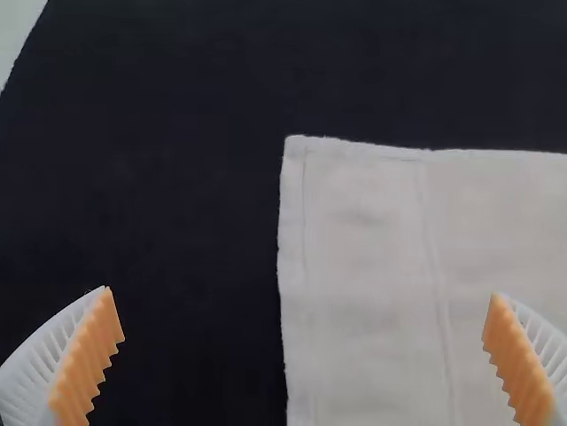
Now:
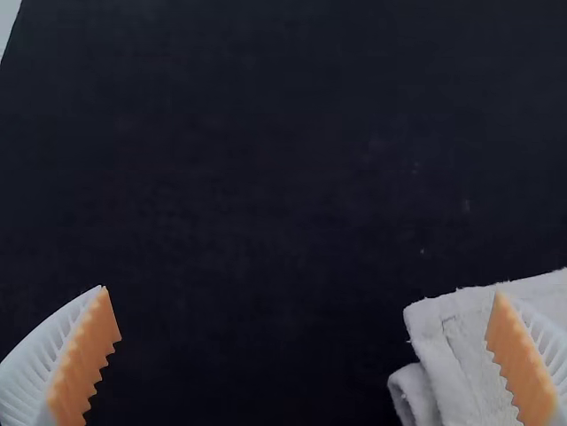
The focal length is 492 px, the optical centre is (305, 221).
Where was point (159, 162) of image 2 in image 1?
[148, 217]
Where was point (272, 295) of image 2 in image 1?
[225, 380]
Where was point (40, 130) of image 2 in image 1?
[42, 140]
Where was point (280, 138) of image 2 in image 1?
[268, 224]
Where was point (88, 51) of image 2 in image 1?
[106, 64]
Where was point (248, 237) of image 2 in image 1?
[215, 319]
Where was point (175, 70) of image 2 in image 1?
[185, 117]
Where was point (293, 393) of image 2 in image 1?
out of view
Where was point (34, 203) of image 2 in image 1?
[22, 220]
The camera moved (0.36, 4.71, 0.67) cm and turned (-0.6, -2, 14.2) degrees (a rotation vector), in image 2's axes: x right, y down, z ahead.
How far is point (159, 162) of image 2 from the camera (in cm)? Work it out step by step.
Same point in image 1: (148, 217)
Lens distortion: too large to triangulate
Estimated depth ≈ 25.3 cm
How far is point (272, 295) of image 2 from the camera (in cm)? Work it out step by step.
Same point in image 1: (225, 380)
Lens distortion: too large to triangulate
Estimated depth ≈ 21.6 cm
